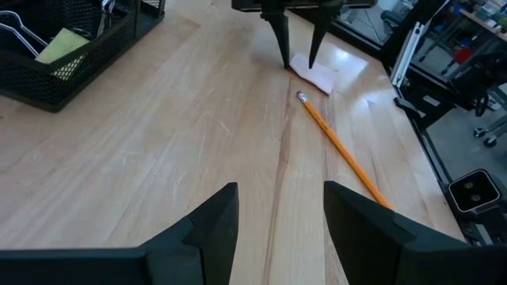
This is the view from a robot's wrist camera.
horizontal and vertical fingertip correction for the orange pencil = right 113 millimetres; down 79 millimetres
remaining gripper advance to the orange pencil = 130 millimetres
